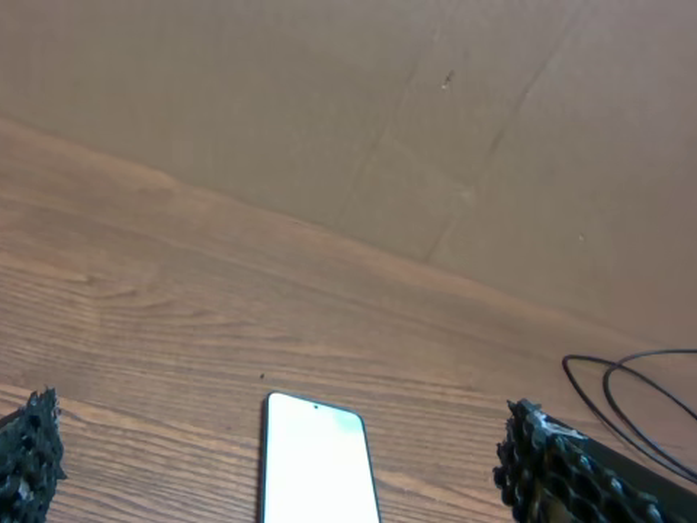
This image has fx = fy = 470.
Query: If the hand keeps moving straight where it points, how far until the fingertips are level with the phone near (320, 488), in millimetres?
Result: The phone near (320, 488) is 125 mm ahead.
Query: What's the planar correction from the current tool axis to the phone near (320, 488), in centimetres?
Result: You'd move 2.0 cm right and 17.7 cm down.
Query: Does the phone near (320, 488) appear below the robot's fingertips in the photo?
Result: Yes.
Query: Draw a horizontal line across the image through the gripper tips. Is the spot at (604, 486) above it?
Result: No.
